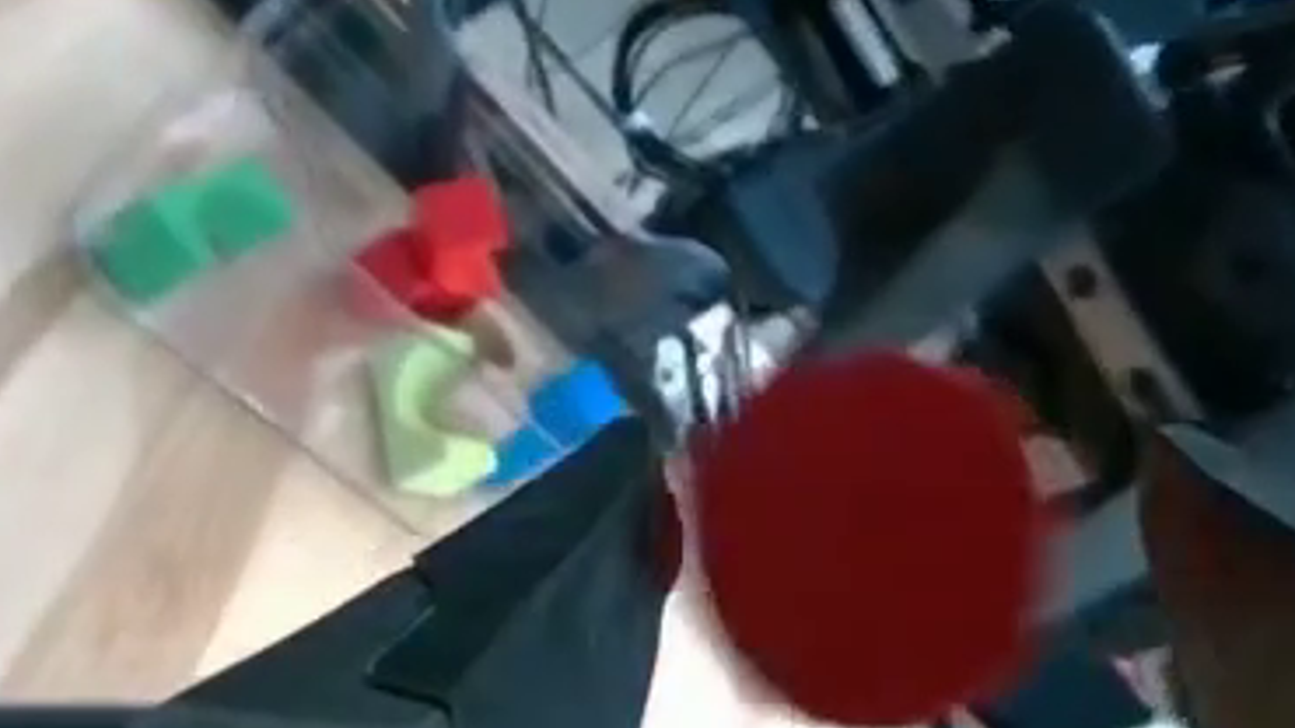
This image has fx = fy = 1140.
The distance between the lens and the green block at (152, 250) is 36.9 cm.
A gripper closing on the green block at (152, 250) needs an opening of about 3.3 cm.
